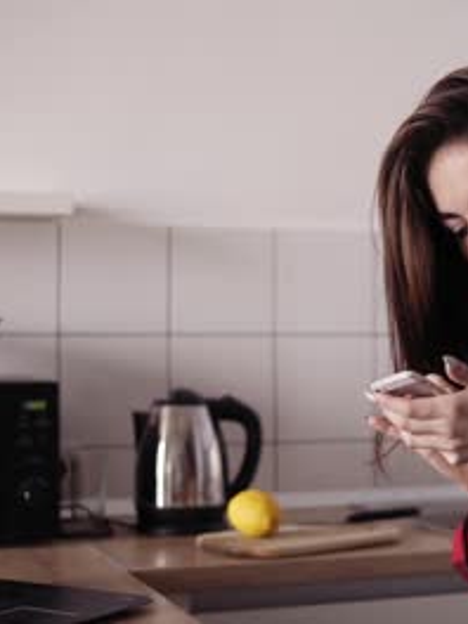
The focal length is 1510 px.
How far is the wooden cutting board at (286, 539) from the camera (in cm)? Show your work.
Endpoints: (197, 547), (402, 531)
Actual size ≈ 30.3 cm
Size in the image = √((402 − 197)² + (547 − 531)²) = 206 px
Depth = focal length × actual size / size in the image = 1510 × 30.3 / 206 = 222.1 cm
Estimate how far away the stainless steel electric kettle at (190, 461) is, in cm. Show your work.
Endpoints: (188, 388), (188, 533)
Actual size ≈ 23.1 cm
Size in the image = 533 − 388 = 145 px
Depth = focal length × actual size / size in the image = 1510 × 23.1 / 145 = 240.6 cm
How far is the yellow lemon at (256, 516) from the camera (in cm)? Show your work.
Endpoints: (225, 513), (279, 513)
Actual size ≈ 8.2 cm
Size in the image = 279 − 225 = 54 px
Depth = focal length × actual size / size in the image = 1510 × 8.2 / 54 = 229.3 cm
